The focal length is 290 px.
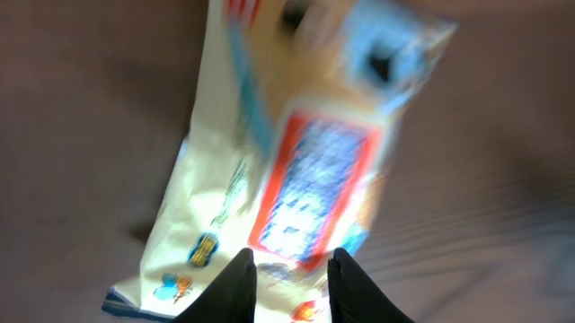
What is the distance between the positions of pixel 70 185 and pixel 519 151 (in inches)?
12.43

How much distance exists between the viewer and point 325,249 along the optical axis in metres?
0.15

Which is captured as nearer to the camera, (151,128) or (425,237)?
(151,128)

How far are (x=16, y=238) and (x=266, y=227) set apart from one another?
15.1 cm

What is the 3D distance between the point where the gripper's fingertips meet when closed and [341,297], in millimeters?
33

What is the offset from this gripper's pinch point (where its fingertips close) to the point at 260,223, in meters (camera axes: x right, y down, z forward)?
(-0.014, -0.002, 0.053)

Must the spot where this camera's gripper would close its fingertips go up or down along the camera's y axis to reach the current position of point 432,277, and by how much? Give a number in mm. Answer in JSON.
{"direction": "down", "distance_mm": 55}

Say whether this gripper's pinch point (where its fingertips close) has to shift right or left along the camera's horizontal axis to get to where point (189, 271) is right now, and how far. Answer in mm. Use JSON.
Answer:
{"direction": "left", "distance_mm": 56}

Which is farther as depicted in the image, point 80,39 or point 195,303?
point 80,39

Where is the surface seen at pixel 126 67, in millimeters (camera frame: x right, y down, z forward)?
(-97, -56, 172)

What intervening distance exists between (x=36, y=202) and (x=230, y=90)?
0.13m

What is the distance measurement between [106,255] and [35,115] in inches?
3.62

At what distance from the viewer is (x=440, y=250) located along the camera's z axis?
22.2cm

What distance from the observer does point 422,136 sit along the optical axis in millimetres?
209

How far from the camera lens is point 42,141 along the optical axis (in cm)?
16.7

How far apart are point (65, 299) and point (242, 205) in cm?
13.1

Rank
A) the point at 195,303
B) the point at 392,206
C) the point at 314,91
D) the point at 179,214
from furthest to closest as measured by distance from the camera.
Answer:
the point at 392,206
the point at 179,214
the point at 314,91
the point at 195,303

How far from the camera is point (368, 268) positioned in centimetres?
21.3

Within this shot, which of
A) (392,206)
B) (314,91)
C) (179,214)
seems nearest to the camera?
(314,91)

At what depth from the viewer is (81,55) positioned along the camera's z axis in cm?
16.7

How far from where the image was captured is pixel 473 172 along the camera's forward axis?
220 mm

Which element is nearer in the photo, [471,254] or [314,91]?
[314,91]

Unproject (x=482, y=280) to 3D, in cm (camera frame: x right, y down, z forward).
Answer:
(15.5, 9.5, 23.1)

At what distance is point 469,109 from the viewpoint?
8.43 inches

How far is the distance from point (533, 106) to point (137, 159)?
11.35 inches

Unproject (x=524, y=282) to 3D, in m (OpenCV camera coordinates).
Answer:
(0.194, 0.100, 0.239)

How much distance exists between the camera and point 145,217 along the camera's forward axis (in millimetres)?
182
